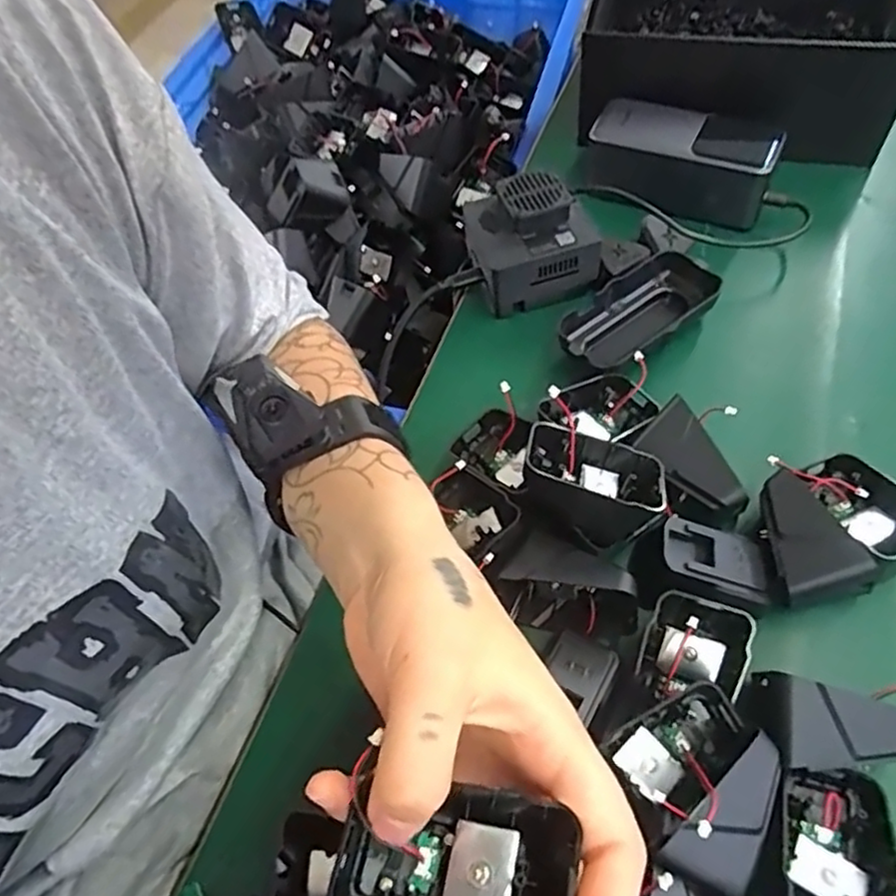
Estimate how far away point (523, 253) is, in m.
0.423
